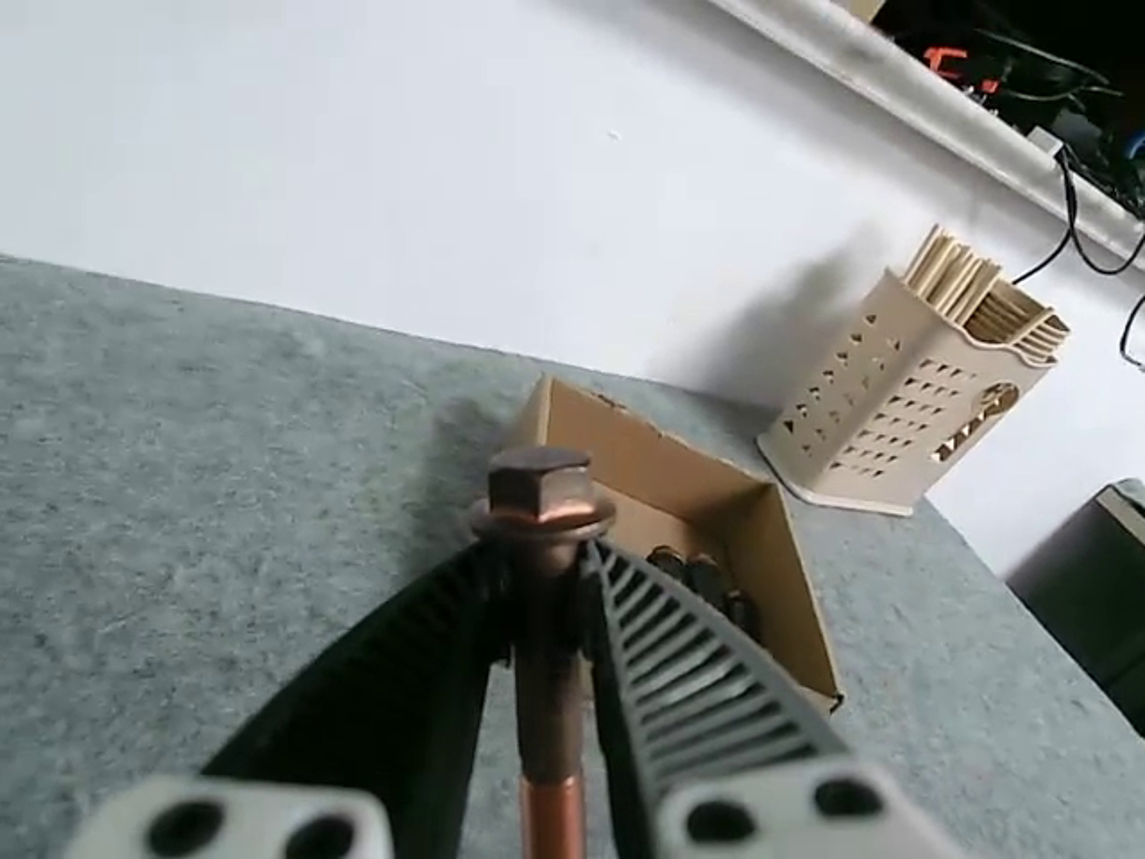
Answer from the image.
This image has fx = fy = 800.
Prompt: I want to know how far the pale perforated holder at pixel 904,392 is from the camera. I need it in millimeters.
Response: 527 millimeters

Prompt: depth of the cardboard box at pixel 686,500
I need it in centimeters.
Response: 46.8 centimeters

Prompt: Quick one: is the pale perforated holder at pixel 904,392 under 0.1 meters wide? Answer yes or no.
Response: no

